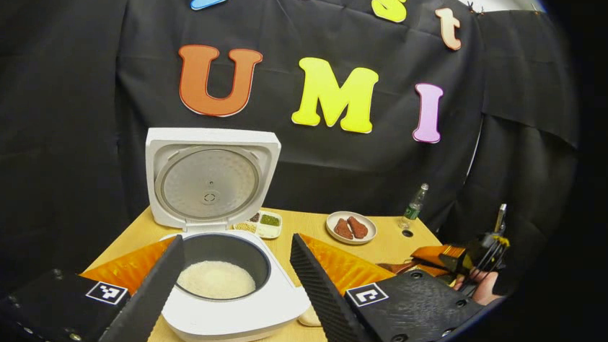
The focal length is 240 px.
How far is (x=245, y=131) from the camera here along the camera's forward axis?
367 mm

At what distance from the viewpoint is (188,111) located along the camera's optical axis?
28.15 inches

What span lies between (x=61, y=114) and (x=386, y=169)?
123.8cm

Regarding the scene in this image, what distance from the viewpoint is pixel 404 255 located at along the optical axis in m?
0.671

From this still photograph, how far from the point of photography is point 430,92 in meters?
0.860

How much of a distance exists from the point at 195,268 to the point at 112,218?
0.606 m

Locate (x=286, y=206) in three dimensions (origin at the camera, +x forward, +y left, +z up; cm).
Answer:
(94.2, 6.7, -16.8)

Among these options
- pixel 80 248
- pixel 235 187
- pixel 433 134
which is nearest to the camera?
pixel 235 187

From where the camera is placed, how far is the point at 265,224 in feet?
2.399

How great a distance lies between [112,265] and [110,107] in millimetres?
823

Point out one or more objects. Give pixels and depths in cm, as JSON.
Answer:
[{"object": "small tray", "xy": [264, 223], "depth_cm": 73.8}]

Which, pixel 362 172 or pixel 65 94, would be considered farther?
pixel 362 172

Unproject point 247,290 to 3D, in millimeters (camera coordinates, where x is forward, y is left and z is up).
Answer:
(406, 95, -283)

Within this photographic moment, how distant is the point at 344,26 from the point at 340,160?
1.986ft

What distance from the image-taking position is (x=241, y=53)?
2.242 ft

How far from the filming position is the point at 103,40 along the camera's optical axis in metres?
0.420

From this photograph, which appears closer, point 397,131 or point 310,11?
point 310,11

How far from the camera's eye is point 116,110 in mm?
618
